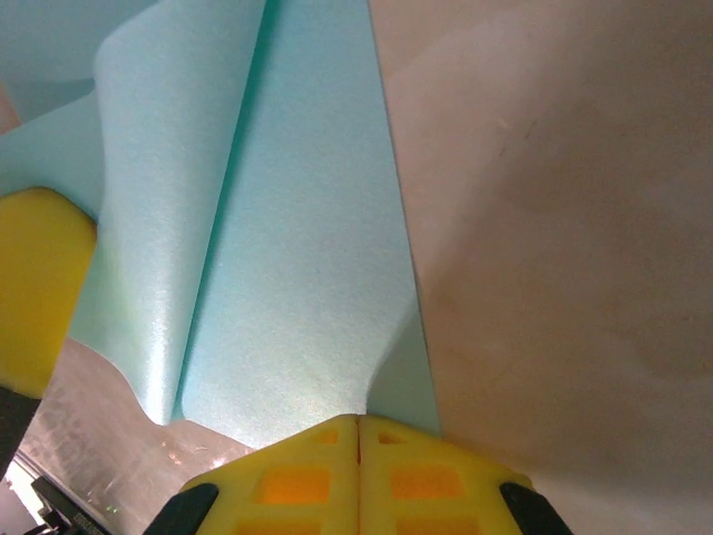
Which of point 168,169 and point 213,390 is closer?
point 168,169

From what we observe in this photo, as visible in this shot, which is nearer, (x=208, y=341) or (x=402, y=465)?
(x=402, y=465)

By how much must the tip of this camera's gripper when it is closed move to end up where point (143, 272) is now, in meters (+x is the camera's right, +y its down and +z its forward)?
(-0.049, -0.035, 0.005)

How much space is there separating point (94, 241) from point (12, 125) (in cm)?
5.5

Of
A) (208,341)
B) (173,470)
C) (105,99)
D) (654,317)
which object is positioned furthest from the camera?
(173,470)

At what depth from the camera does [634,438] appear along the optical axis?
6.0 cm

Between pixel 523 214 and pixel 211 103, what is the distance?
0.164 ft

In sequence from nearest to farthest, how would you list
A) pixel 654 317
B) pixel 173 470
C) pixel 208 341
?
pixel 654 317
pixel 208 341
pixel 173 470

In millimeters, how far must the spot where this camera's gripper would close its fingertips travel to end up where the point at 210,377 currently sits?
50

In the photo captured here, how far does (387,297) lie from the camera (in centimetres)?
7.3

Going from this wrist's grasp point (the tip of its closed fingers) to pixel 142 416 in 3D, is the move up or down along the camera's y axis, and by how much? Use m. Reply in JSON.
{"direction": "down", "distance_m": 0.021}

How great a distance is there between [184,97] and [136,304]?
5.9 cm

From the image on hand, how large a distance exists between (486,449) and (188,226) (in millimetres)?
70

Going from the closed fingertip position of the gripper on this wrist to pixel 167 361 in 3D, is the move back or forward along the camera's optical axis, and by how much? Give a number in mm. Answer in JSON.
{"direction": "forward", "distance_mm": 26}

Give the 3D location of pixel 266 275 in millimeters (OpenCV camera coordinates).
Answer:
(-18, 1, 87)

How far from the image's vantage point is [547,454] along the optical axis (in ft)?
0.228

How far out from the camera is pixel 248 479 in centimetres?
6.5

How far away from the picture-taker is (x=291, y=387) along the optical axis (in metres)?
0.100

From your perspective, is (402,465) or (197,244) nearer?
(402,465)

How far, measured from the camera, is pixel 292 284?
0.085m

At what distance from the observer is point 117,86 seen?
0.074 m

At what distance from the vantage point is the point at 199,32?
0.205 feet

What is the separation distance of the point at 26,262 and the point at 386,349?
0.239 ft

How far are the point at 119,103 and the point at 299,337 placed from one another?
0.054 meters

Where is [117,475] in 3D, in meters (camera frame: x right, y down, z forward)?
(-0.131, 0.111, 0.238)

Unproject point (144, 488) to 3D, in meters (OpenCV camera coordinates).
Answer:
(-0.107, 0.109, 0.218)

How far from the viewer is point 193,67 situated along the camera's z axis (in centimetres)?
6.6
